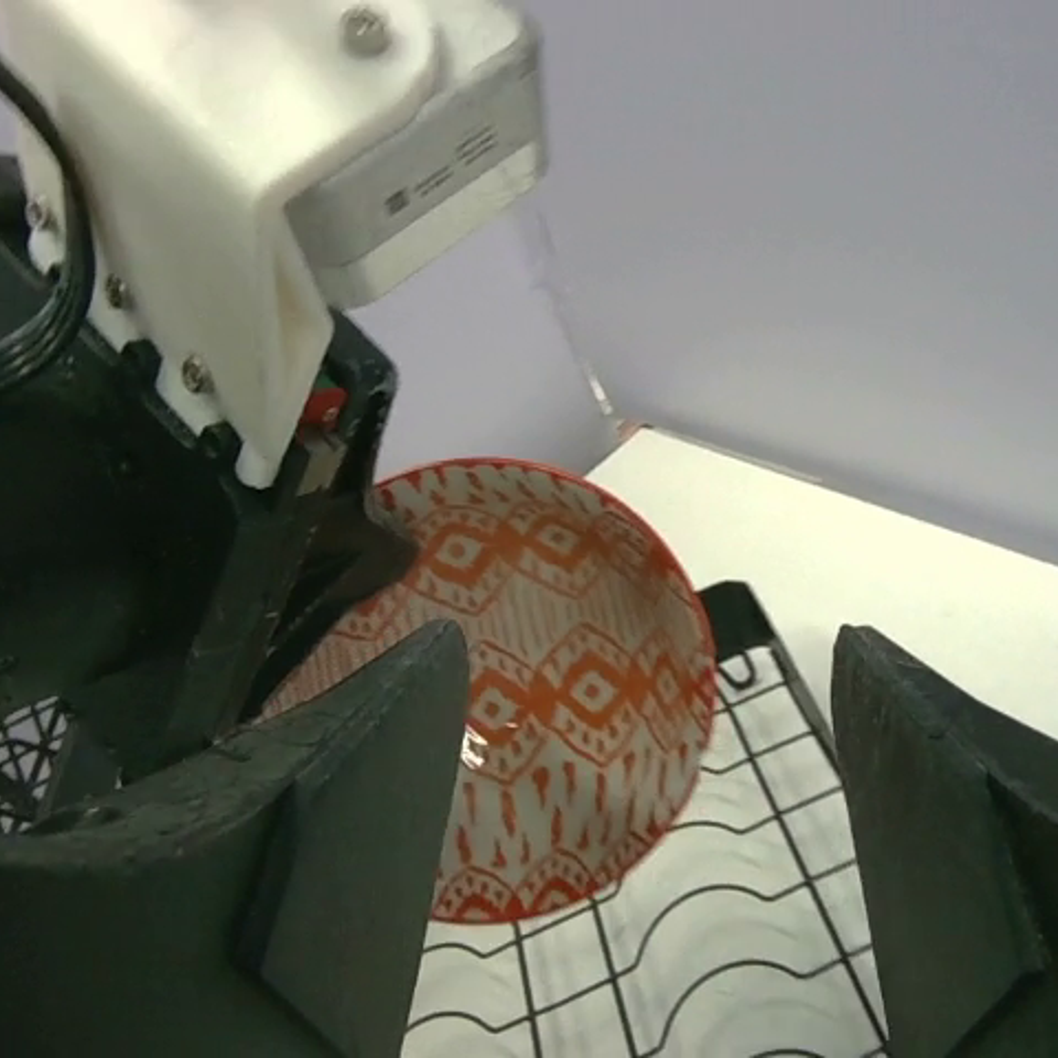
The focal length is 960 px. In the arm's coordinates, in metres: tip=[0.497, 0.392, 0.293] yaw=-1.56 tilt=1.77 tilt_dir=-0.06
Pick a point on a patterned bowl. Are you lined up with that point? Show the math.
Patterned bowl: at (554, 574)
Going straight down, the gripper lands: below the image
Error right in the image ~ -0.052 m
Error up in the image ~ 0.105 m
Image right, in the arm's axes = (cos(yaw), sin(yaw)) = (cos(-1.56), sin(-1.56)) = (0.011, -1.000)
Image up, in the arm's axes = (-sin(yaw), cos(yaw)) = (1.000, 0.011)
Move = error right * image right + error up * image up = -0.052 * (0.011, -1.000) + 0.105 * (1.000, 0.011) = (0.104, 0.053) m
Goal = tip + move = (0.497, 0.392) + (0.104, 0.053) = (0.601, 0.445) m
Length of the move = sqrt(0.104**2 + 0.053**2) = 0.117 m
Lined up (within 0.02 m)? 0.117 >= 0.02, so no
